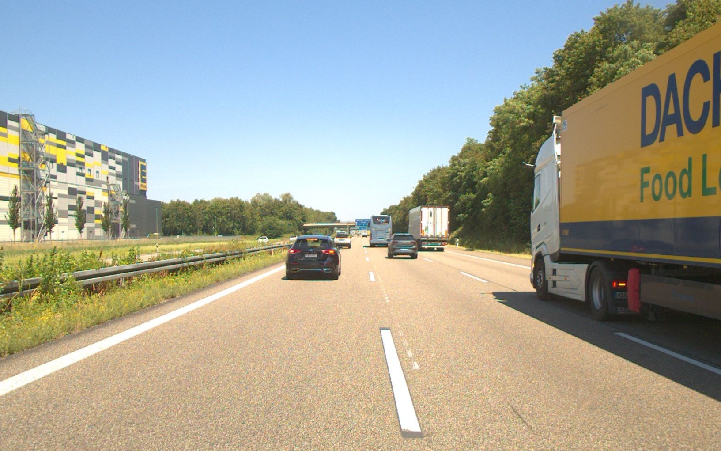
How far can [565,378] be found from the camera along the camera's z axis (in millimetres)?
7609

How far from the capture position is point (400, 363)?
8.42 metres

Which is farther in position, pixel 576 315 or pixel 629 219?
pixel 576 315

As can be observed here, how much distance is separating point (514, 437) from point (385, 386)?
2085 mm

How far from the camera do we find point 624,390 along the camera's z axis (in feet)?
22.8

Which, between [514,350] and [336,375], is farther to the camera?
[514,350]

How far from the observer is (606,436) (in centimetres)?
544

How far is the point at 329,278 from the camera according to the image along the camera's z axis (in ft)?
79.9

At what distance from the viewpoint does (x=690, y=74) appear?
954 centimetres

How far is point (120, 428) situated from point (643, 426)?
4.15 meters

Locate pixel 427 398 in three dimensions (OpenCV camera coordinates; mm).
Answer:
(621, 1534, 6622)

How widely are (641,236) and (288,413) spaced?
282 inches

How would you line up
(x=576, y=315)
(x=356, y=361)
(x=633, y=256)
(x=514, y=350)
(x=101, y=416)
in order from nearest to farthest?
(x=101, y=416) < (x=356, y=361) < (x=514, y=350) < (x=633, y=256) < (x=576, y=315)

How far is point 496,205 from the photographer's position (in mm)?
74204

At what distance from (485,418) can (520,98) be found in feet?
215

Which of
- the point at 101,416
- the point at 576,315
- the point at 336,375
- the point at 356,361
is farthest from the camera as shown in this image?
the point at 576,315

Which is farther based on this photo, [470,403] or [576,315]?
[576,315]

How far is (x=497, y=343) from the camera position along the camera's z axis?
395 inches

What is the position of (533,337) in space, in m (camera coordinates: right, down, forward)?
(2.56, 1.59, 10.54)

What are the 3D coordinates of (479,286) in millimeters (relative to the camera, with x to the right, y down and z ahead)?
(3402, 1683, 20415)

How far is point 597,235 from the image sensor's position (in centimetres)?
1308

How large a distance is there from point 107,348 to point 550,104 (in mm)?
56034

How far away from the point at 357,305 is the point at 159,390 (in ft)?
27.9
